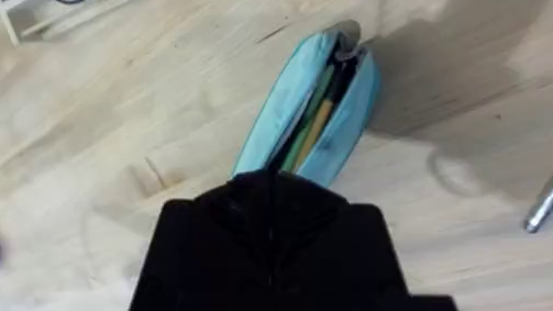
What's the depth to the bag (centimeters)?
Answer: That's 31.6 cm.
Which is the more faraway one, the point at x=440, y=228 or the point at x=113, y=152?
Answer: I think the point at x=113, y=152.
